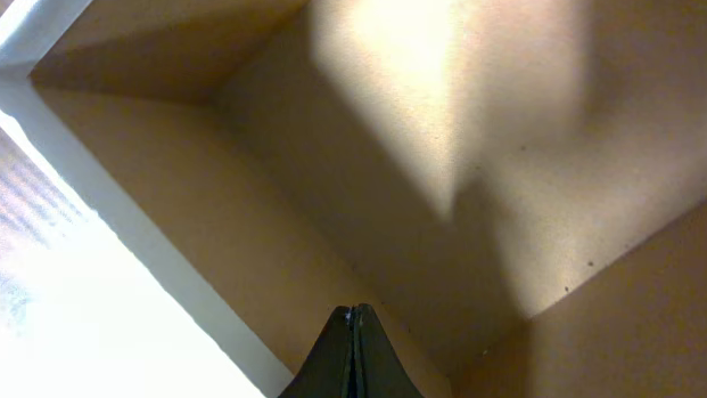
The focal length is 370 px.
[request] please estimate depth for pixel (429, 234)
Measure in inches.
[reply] approx. 6.9 inches
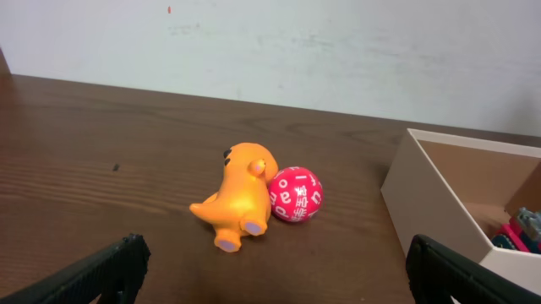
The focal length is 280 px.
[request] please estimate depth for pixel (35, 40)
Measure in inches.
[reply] approx. 21.7 inches
